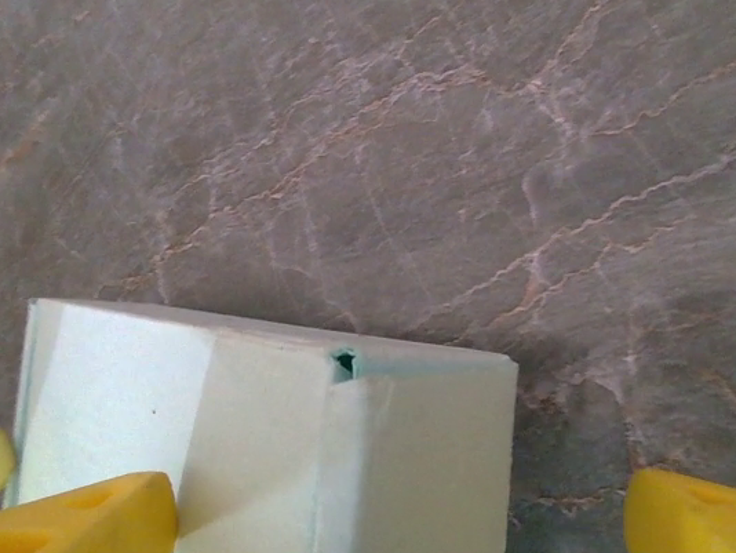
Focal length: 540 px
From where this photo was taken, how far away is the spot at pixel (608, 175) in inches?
About 4.9 inches.
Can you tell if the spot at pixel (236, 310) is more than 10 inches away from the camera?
Nope.
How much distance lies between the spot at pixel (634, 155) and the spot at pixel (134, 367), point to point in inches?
About 4.9 inches.
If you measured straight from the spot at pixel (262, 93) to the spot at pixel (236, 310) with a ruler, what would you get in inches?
About 2.9 inches.
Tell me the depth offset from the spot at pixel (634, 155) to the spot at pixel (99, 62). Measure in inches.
About 4.6 inches.
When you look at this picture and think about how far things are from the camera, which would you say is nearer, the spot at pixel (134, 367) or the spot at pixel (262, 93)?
The spot at pixel (134, 367).
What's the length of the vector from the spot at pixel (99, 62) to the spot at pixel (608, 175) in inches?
About 8.5 inches.
